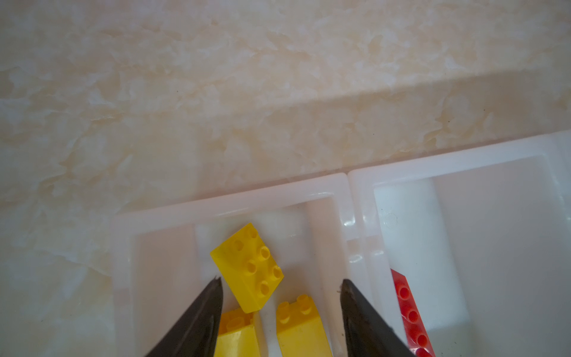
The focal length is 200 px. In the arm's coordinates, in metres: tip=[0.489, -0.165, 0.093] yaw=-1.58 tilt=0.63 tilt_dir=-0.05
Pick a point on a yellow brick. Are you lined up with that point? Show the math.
Yellow brick: pixel (252, 274)
Where the gripper would land, going straight down: (276, 254)
Offset right in the image ~ -0.019 m
Offset up in the image ~ -0.009 m
Image right, in the arm's axes = (cos(yaw), sin(yaw)) = (cos(-1.58), sin(-1.58)) = (-0.009, -1.000)
Image up, in the arm's axes = (-sin(yaw), cos(yaw)) = (1.000, -0.009)
Move = offset right * image right + offset up * image up = -0.019 * (-0.009, -1.000) + (-0.009) * (1.000, -0.009) = (-0.009, 0.019) m
New position = tip + move = (0.489, -0.165) + (-0.009, 0.019) = (0.480, -0.146) m
Length of the move = sqrt((-0.009)**2 + 0.019**2) = 0.021 m
Lined up (within 0.02 m)? 0.021 >= 0.02, so no
